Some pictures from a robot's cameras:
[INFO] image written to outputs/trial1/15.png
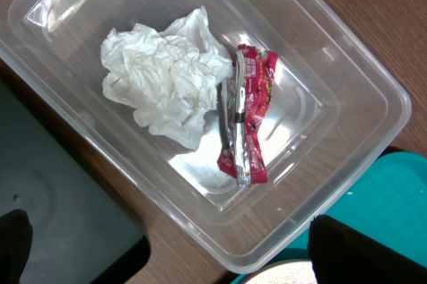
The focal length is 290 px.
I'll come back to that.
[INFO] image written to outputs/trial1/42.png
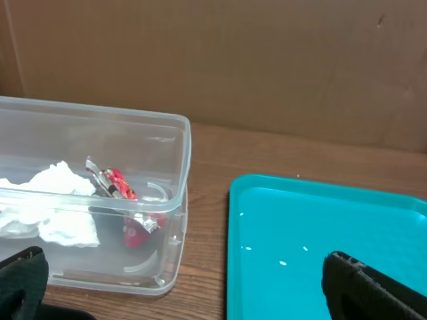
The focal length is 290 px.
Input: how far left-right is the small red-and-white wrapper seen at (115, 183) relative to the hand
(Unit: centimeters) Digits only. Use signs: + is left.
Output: 8.6
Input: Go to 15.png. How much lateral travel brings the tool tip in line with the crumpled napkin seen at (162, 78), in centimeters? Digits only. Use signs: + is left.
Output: 0.8
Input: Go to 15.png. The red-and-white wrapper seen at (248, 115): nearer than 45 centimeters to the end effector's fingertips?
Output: Yes.
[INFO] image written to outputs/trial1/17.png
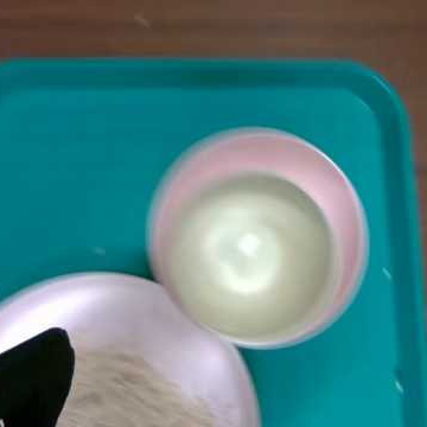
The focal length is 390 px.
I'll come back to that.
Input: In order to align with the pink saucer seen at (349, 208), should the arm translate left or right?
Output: right
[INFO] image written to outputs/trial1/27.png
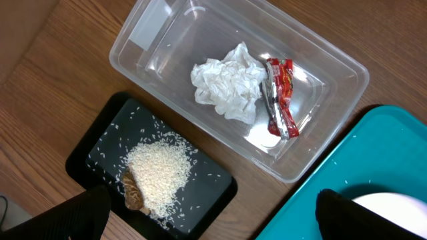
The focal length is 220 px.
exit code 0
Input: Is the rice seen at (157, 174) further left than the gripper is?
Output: Yes.
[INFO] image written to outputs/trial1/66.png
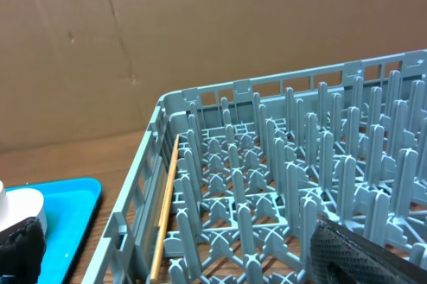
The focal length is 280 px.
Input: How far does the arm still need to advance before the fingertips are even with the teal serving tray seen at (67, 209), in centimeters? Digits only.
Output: 26.5
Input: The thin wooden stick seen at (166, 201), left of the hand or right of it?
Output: left
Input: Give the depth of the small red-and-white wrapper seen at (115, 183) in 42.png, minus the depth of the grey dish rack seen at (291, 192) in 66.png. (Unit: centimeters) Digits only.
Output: 5.9
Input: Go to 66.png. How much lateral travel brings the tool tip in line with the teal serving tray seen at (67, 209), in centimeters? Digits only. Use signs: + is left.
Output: 16.8
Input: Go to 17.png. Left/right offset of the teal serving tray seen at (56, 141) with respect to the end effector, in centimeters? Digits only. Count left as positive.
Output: 13.5
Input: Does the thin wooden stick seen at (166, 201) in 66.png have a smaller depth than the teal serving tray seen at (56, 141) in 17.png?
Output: No.
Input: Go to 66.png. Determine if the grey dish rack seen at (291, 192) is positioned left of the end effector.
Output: No.
